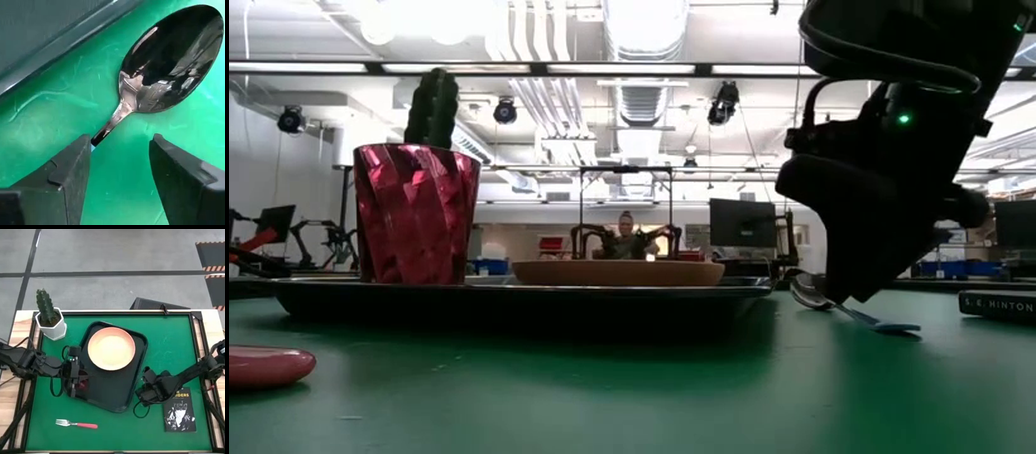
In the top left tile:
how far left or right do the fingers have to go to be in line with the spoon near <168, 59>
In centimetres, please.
right: 2.3

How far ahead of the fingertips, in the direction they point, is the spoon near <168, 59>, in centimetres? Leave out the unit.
1.4

